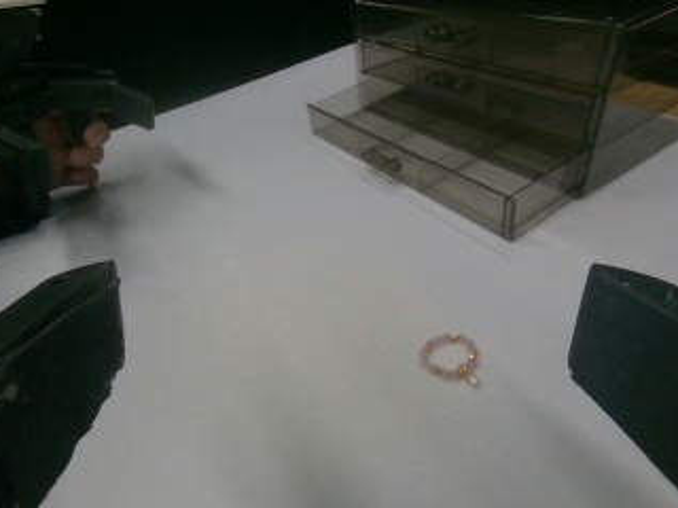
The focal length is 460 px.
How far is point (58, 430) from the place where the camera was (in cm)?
6.5

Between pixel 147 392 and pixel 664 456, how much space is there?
21.9 centimetres

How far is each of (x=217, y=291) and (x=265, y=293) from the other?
3.3 cm

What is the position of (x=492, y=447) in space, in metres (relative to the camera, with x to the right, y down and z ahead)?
(0.062, 0.079, 0.193)

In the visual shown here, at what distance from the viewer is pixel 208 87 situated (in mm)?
579

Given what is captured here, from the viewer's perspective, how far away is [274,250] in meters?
0.307

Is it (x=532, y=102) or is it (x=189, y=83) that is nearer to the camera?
(x=532, y=102)

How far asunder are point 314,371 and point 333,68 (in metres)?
0.442

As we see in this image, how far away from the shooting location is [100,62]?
50.9 cm

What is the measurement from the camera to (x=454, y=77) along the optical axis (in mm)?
350

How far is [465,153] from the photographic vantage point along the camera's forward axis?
1.214 ft

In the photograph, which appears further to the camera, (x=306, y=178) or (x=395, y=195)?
(x=306, y=178)

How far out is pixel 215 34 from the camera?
1.839ft

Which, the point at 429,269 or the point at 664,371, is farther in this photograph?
the point at 429,269

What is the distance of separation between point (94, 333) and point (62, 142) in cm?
35.5

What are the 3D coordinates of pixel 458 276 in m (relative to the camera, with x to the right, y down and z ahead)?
(0.068, 0.013, 0.269)

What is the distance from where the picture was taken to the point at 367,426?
0.205 metres

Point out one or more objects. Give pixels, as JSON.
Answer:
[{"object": "ring", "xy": [450, 356]}]
